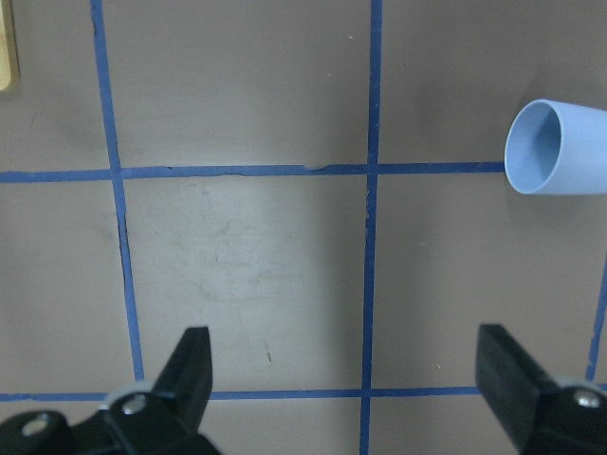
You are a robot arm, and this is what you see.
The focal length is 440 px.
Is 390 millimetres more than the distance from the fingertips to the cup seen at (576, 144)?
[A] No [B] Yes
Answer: B
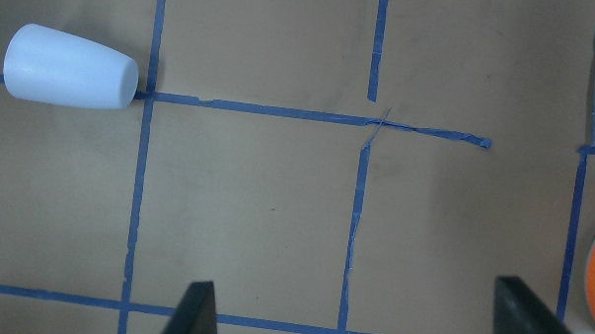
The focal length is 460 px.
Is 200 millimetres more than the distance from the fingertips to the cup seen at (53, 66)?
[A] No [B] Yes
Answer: A
